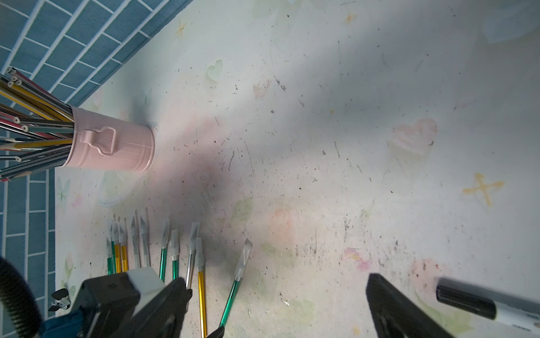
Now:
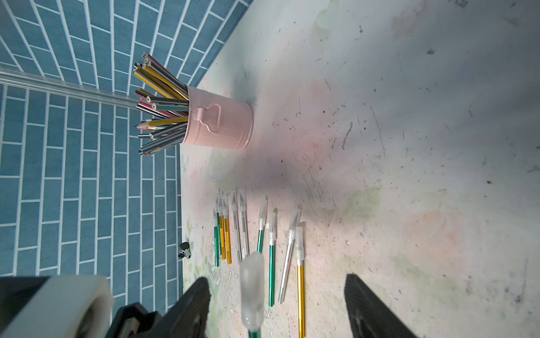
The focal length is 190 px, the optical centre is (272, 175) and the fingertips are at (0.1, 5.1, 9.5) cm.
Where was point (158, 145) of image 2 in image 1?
[27, 168]
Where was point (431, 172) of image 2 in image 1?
[277, 184]
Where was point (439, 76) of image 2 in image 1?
[277, 126]
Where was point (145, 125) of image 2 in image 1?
[11, 146]
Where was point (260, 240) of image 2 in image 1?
[163, 259]
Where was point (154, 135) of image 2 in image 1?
[25, 157]
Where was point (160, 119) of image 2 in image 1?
[34, 140]
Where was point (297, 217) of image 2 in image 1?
[197, 229]
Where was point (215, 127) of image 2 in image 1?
[109, 150]
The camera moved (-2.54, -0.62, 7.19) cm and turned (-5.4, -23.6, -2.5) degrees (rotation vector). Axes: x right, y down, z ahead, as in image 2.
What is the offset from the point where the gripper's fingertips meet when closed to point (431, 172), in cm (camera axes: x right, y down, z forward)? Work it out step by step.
In image 1: (277, 184)
Lens distortion: small
Corrected for the turn = (277, 184) rotated by (5.4, 23.6, 2.5) degrees = (361, 168)
Shift in x = 361 - 431 = -70 px
Pixels from centre = 361 - 272 = 89 px
Depth = (focal length * move right - pixels from centre * move ahead) / shift = (190 * (-2.54) - 89 * 7.19) / (-70) = (-482.6 - 639.91) / (-70) = -1122.51 / (-70) = 16.0 cm
Right of the camera = (x - centre x) * depth / focal length = (431 - 272) * 16.0 / 190 = 13.4 cm
Down from the camera = (y - centre y) * depth / focal length = (172 - 175) * 16.0 / 190 = -0.3 cm
From the fingertips = (right, down, depth) - fingertips = (13.4, -0.3, 16.0) - (0.1, 5.1, 9.5) = (13.3, -5.4, 6.5) cm
Between the fingers? no
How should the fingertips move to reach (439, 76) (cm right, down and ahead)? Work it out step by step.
In image 1: (277, 126)
Lens distortion: small
Corrected for the turn = (277, 126) rotated by (5.4, 23.6, 2.5) degrees = (366, 102)
Shift in x = 366 - 439 = -73 px
Pixels from centre = 366 - 272 = 94 px
Depth = (focal length * move right - pixels from centre * move ahead) / shift = (190 * (-2.54) - 94 * 7.19) / (-73) = (-482.6 - 675.86) / (-73) = -1158.46 / (-73) = 15.9 cm
Right of the camera ~ 14.0 cm
Down from the camera ~ -7.8 cm
From the fingertips = (right, down, depth) - fingertips = (14.0, -7.8, 15.9) - (0.1, 5.1, 9.5) = (13.9, -12.9, 6.4) cm
Between the fingers? no
